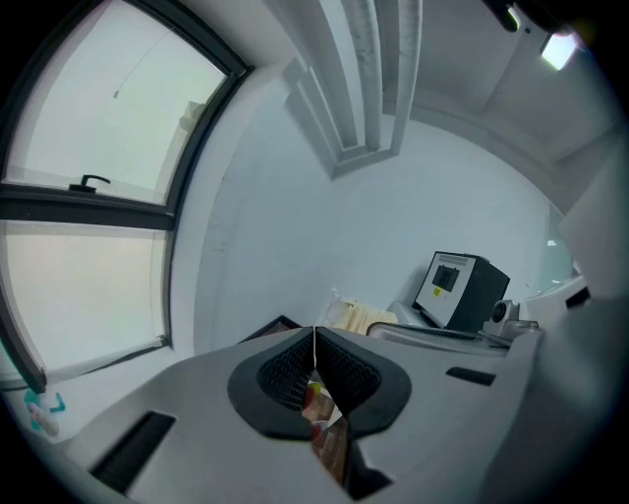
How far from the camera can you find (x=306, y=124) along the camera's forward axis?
0.73 metres

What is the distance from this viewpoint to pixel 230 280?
2.303 ft

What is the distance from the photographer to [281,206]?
86.8 centimetres

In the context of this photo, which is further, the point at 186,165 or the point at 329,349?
the point at 186,165

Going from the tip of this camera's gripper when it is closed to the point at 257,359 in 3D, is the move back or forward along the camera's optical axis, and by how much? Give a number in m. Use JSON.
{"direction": "back", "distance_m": 0.049}

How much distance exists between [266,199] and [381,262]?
102.1 cm

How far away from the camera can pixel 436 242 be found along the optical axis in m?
1.05

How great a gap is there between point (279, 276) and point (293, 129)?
99.7 cm

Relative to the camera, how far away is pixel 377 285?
3.988 ft

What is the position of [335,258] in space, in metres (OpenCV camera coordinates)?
(0.199, 0.044, 1.337)

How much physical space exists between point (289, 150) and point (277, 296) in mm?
1105

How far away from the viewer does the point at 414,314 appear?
35.70 inches

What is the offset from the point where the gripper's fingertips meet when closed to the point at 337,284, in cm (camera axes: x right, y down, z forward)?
(21.0, 23.4, 122.0)

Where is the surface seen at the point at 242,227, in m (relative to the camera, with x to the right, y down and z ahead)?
(-0.340, -0.123, 0.662)

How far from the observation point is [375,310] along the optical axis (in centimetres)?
52.0

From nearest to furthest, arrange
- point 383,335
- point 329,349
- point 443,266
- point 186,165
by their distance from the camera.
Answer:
point 329,349, point 383,335, point 186,165, point 443,266

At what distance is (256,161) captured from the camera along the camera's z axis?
57.5cm

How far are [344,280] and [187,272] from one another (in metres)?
1.15

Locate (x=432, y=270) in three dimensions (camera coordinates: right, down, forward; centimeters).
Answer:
(85.9, 12.0, 89.9)

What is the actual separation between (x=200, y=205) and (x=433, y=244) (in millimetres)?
1572

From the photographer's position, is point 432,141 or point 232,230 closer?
point 232,230

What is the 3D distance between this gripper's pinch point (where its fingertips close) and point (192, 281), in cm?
62.5

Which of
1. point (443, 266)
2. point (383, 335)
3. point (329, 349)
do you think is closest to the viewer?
point (329, 349)

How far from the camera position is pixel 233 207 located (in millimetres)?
524

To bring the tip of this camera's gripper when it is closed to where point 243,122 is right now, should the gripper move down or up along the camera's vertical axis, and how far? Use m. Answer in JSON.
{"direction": "up", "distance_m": 0.544}

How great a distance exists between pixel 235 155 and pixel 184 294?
0.61m

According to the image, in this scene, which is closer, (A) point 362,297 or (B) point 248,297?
(B) point 248,297
